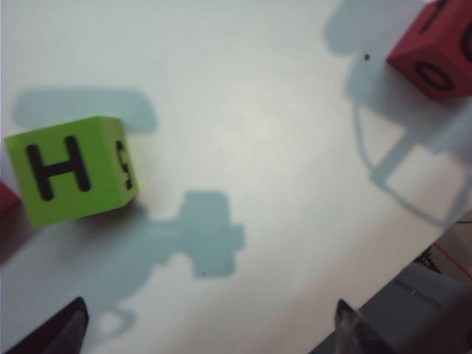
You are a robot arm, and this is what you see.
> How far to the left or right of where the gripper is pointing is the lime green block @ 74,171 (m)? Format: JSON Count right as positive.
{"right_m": -0.082}
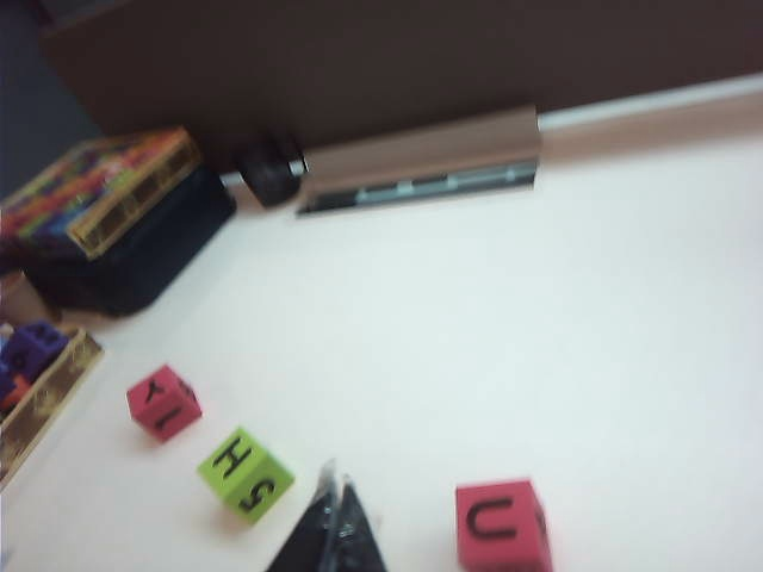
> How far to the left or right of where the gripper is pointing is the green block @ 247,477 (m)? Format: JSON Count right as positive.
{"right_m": -0.111}
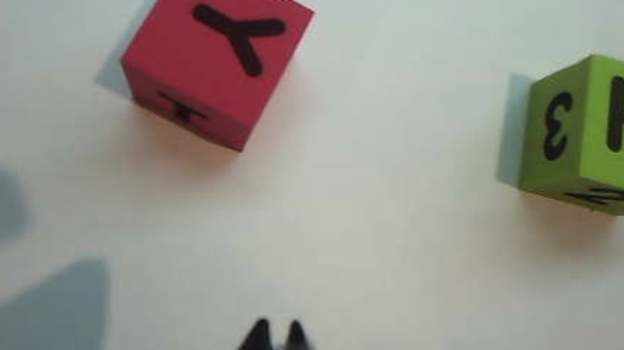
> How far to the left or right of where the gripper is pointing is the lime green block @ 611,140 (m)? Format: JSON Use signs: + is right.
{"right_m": 0.112}
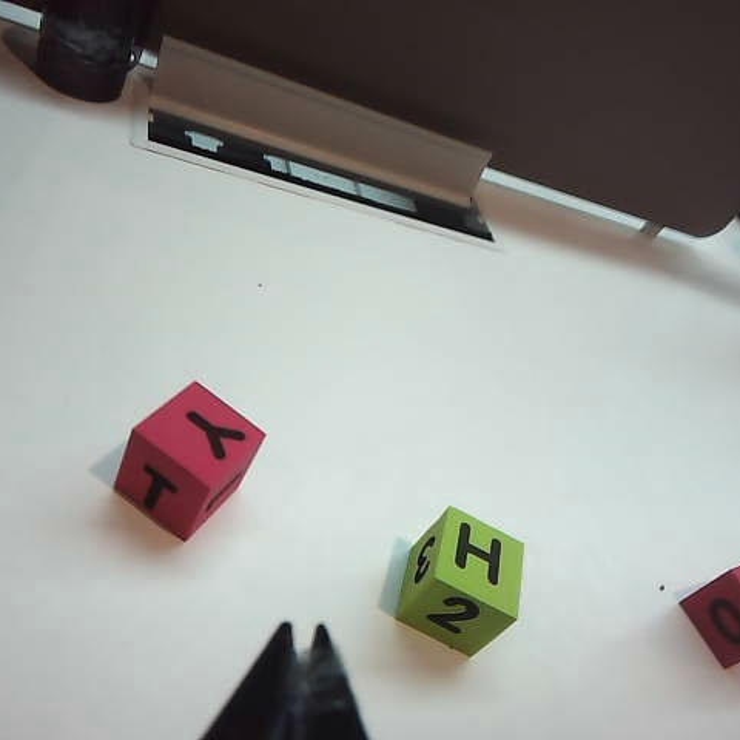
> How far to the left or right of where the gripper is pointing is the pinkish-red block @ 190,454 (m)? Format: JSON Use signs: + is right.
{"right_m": -0.082}
